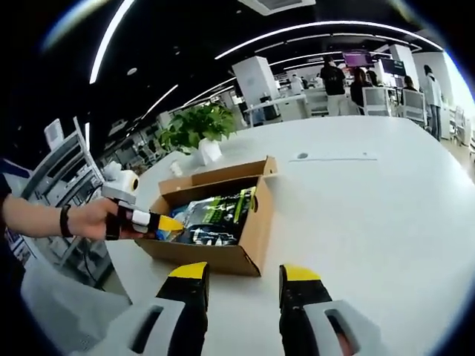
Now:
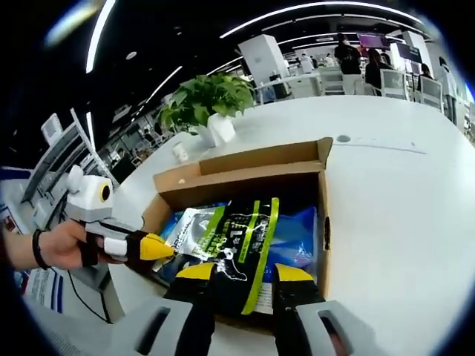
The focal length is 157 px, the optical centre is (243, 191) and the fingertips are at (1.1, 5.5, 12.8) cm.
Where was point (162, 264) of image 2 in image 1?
[175, 235]
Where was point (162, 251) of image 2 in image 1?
[175, 225]
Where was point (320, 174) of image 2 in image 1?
[259, 178]
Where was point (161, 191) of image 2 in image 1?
[163, 194]
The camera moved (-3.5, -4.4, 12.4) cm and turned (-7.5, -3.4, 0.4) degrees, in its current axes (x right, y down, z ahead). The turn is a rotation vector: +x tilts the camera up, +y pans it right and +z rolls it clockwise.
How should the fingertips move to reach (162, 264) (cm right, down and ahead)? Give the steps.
In image 1: (175, 235)
Lens distortion: too large to triangulate
Depth by eye ≈ 17.9 cm
Right of the camera ≈ -11.3 cm
Down from the camera ≈ 10.1 cm
From the fingertips = (right, down, depth) - fingertips = (-11.3, 10.1, 17.9) - (1.1, 5.5, 12.8) = (-12.4, 4.6, 5.1) cm
Between the fingers? no
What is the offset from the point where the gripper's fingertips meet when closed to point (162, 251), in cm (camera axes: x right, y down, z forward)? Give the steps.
In image 1: (175, 225)
Lens distortion: too large to triangulate
Depth by eye ≈ 17.3 cm
Right of the camera ≈ -10.6 cm
Down from the camera ≈ 7.8 cm
From the fingertips = (right, down, depth) - fingertips = (-10.6, 7.8, 17.3) - (1.1, 5.5, 12.8) = (-11.7, 2.3, 4.5) cm
Between the fingers? no
